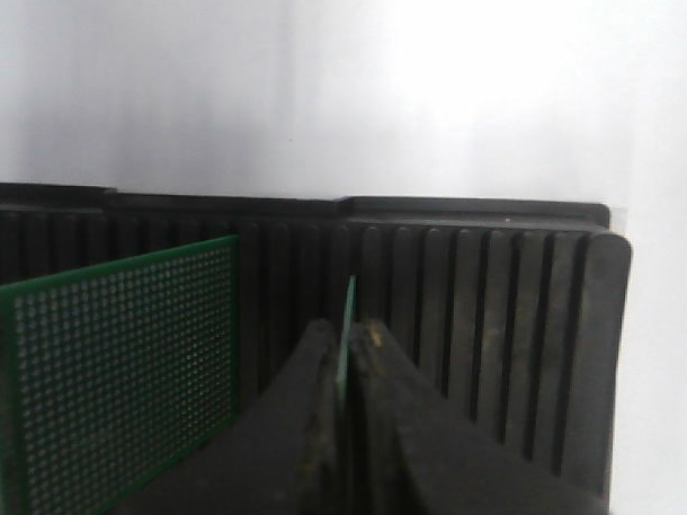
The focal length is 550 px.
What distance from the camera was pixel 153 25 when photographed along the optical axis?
0.202 meters

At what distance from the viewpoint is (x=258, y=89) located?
202 mm

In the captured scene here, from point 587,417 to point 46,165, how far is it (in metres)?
0.208

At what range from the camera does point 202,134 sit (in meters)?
0.205

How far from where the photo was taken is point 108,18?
0.203 meters

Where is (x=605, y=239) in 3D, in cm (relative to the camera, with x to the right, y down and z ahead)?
(7.7, -0.5, 16.3)

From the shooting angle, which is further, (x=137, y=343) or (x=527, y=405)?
(x=527, y=405)

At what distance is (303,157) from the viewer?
0.203 meters

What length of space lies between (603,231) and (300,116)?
11.0 centimetres

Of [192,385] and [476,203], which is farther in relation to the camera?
[476,203]

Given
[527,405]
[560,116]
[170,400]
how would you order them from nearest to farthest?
[170,400], [527,405], [560,116]

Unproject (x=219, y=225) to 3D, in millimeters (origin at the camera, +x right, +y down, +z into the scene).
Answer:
(-39, -10, 172)

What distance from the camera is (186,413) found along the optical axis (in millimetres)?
158

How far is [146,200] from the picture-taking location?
0.654 ft

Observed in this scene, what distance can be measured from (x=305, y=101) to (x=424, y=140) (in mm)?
46

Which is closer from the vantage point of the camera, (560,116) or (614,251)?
(614,251)

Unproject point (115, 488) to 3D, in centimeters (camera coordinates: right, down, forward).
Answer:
(-5.6, 5.6, 13.8)

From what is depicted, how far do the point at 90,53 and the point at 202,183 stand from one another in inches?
2.50

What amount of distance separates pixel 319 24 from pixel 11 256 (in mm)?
130

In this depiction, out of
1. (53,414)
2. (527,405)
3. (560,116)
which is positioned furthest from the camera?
(560,116)

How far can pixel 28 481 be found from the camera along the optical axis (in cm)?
11.7

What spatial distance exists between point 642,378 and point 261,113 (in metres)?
0.169

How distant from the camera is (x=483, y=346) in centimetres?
17.1
